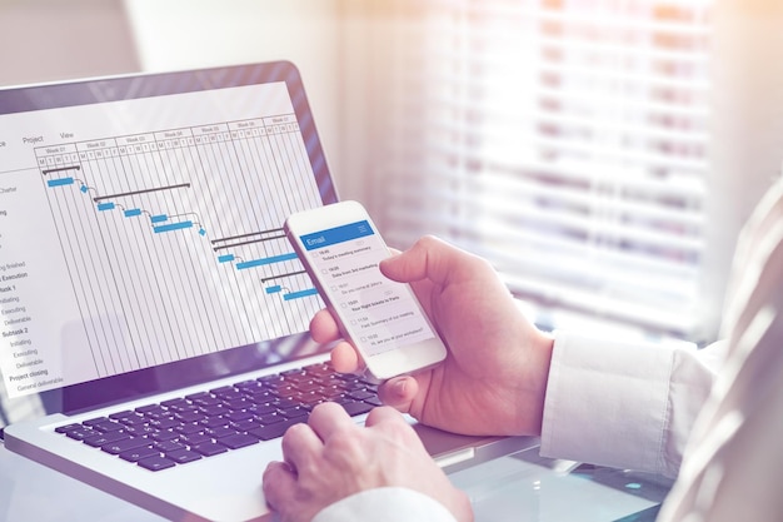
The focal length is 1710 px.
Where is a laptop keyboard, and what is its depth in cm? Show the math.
Position in the image: (220, 416)
Opposite edges: (55, 431), (375, 386)
Apparent size = √((375 - 55)² + (431 - 386)²) = 323 px
True size ≈ 21.3 cm
Depth = focal length × true size / apparent size = 1710 × 21.3 / 323 = 112.8 cm
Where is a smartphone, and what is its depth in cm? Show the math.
Position in the image: (364, 289)
Opposite edges: (312, 209), (417, 369)
Apparent size = √((417 - 312)² + (369 - 209)²) = 191 px
True size ≈ 12.7 cm
Depth = focal length × true size / apparent size = 1710 × 12.7 / 191 = 113.7 cm
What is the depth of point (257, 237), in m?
1.247
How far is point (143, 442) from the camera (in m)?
1.092
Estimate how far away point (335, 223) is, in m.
1.154
